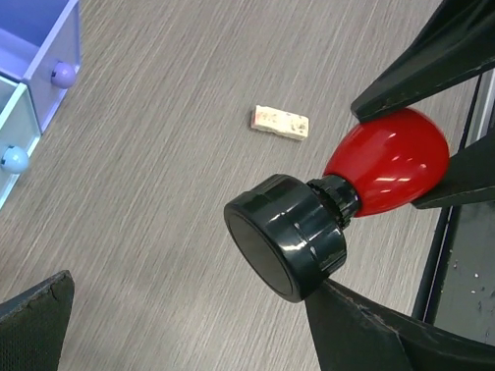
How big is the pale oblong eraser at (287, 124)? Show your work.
Real size ≈ 5.5 cm
Edge pixels: (252, 116), (308, 129)
Size in the image = √((308 − 252)² + (129 − 116)²) = 57 px
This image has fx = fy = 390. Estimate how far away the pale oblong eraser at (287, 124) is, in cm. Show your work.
Distance from the camera = focal length × real size / size in the image = 390 × 5.5 / 57 = 37.6 cm
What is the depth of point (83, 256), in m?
0.302
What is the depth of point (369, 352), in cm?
9.7
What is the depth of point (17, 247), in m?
0.290
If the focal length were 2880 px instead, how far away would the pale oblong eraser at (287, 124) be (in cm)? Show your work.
Distance from the camera = focal length × real size / size in the image = 2880 × 5.5 / 57 = 277.9 cm
